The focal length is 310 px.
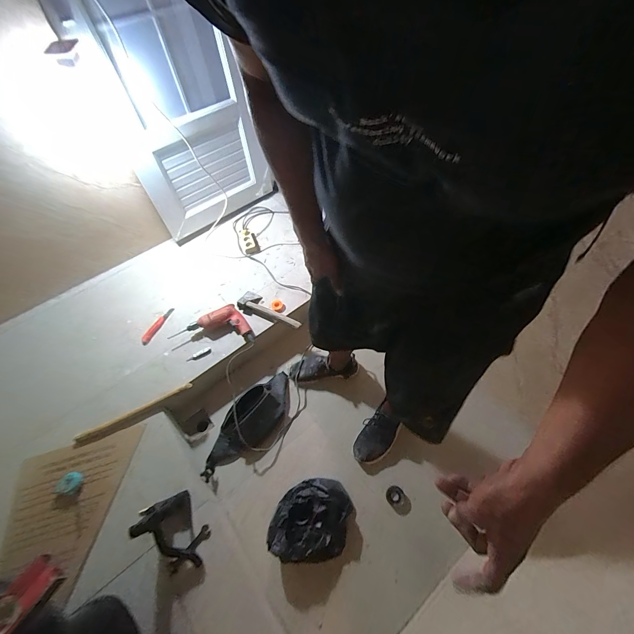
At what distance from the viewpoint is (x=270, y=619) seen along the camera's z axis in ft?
2.815

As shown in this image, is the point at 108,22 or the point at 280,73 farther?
the point at 108,22

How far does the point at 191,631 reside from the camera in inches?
31.23

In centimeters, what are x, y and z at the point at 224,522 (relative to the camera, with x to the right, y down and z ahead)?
(-29.6, 65.7, 97.7)

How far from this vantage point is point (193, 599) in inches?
32.82

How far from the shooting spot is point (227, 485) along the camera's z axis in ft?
3.516

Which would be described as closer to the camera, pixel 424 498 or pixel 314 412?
pixel 424 498

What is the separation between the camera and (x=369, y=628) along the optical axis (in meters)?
0.840

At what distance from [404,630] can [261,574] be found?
0.422m

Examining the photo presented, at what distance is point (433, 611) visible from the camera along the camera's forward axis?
79.0 centimetres

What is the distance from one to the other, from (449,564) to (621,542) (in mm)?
563

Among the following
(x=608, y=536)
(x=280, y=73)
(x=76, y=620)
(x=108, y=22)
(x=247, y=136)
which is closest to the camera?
(x=280, y=73)

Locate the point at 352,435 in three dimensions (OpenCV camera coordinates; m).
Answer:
(0.134, 0.451, 1.159)

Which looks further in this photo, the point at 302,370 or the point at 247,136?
the point at 247,136

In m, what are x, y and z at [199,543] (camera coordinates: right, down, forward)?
(-0.348, 0.670, 0.901)

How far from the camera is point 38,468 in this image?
1034mm

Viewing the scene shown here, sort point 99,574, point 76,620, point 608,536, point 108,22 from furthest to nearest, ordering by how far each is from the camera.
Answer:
point 108,22
point 99,574
point 76,620
point 608,536

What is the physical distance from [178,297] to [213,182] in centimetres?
61.1

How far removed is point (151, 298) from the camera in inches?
57.08

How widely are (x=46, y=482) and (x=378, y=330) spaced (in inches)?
48.01

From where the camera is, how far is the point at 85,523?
938 millimetres

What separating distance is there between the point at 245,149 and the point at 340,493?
1.619m

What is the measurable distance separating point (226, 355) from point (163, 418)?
1.041ft
